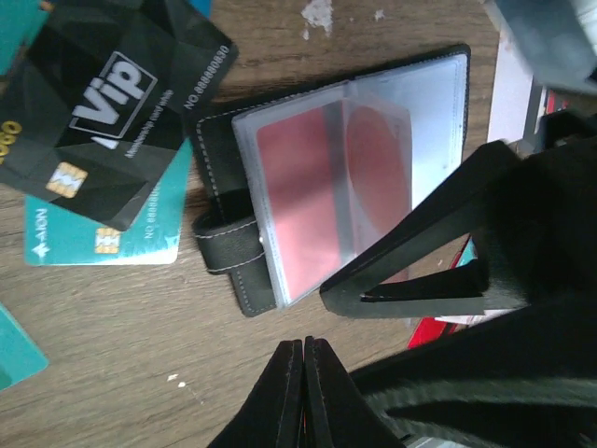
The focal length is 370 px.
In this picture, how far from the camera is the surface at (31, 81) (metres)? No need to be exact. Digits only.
0.11
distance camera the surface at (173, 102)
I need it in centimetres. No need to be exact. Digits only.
14
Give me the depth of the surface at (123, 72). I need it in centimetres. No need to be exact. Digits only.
12
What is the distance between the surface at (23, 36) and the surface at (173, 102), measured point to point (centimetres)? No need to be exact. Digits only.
5
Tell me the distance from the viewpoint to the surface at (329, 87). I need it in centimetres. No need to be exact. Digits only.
16
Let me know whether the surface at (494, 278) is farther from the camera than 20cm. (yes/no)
No.
